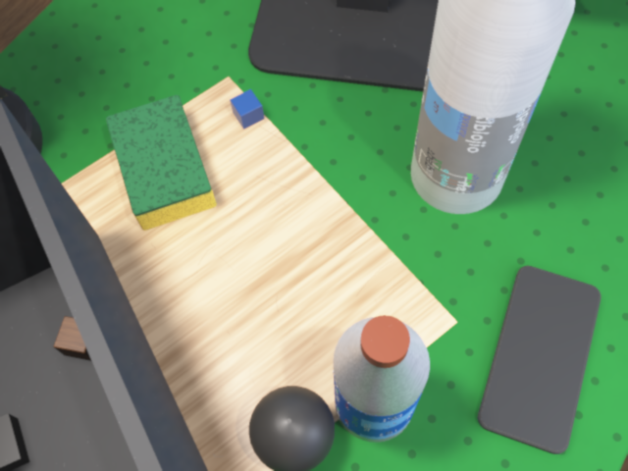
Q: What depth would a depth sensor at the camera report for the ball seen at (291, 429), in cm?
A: 52.7
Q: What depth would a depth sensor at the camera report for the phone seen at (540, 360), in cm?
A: 60.1
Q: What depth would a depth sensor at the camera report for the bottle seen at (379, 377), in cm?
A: 45.7
